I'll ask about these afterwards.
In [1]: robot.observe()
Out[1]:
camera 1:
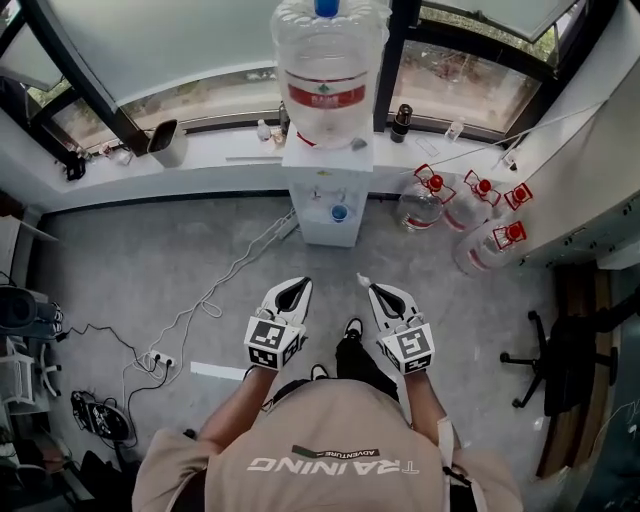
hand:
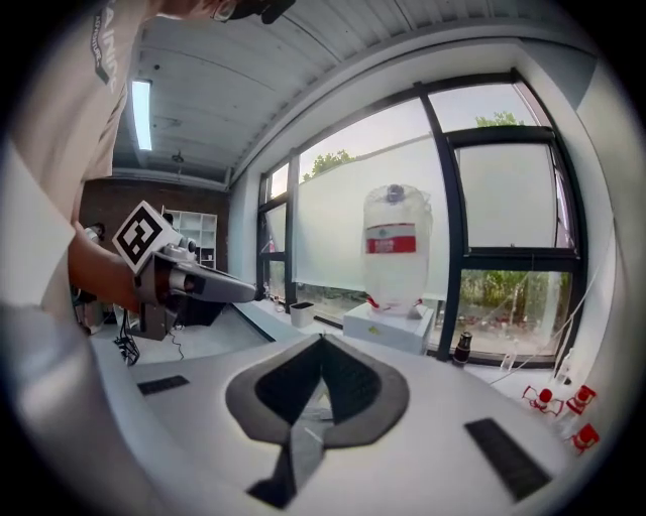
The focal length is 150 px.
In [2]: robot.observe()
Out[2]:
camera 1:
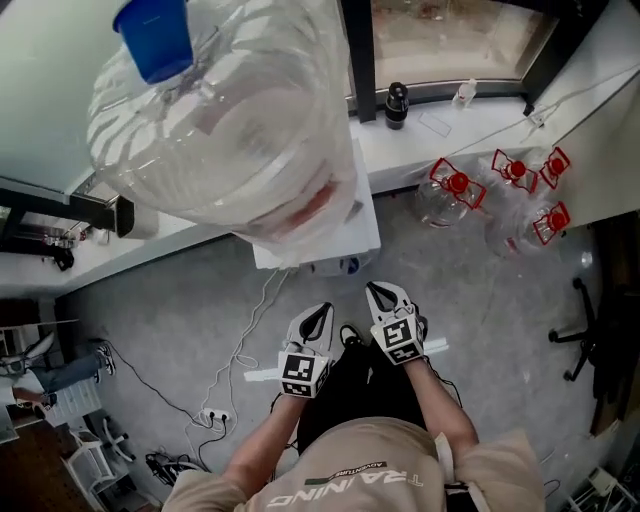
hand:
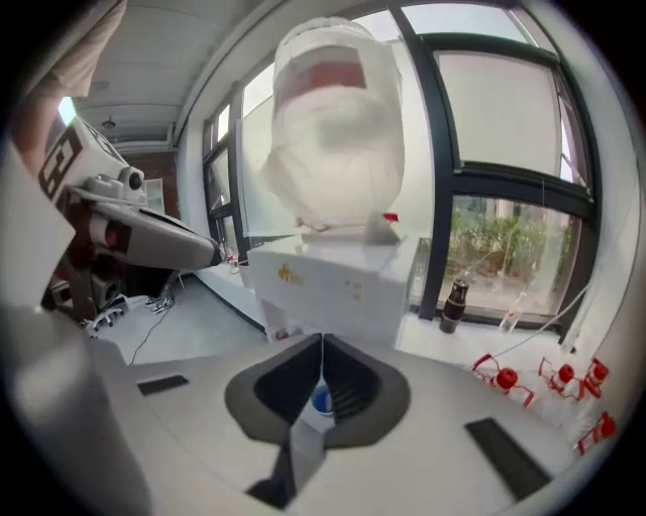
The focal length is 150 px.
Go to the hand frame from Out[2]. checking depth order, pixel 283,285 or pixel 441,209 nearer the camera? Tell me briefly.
Pixel 283,285 is closer.
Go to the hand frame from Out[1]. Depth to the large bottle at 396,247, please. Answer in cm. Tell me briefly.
It's about 47 cm away.
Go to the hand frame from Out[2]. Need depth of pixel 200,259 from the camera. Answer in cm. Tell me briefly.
Its depth is about 10 cm.
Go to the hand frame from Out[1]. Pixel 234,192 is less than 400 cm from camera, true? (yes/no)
Yes.
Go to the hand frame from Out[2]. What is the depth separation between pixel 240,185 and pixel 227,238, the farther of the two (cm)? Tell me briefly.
Roughly 47 cm.
